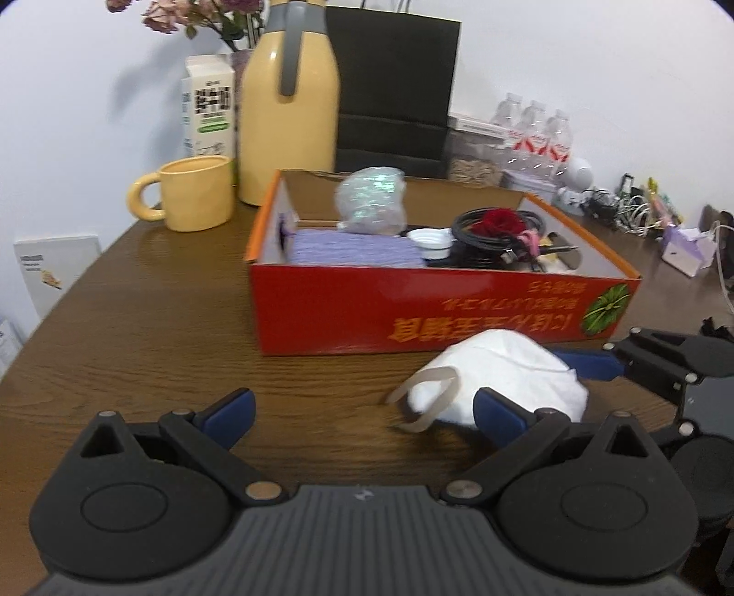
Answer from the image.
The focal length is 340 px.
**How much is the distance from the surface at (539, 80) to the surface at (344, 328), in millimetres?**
They're about 728 mm apart.

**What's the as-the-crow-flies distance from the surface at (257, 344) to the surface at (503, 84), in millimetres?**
It's about 701 mm.

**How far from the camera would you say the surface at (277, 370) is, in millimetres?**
216 mm, roughly.

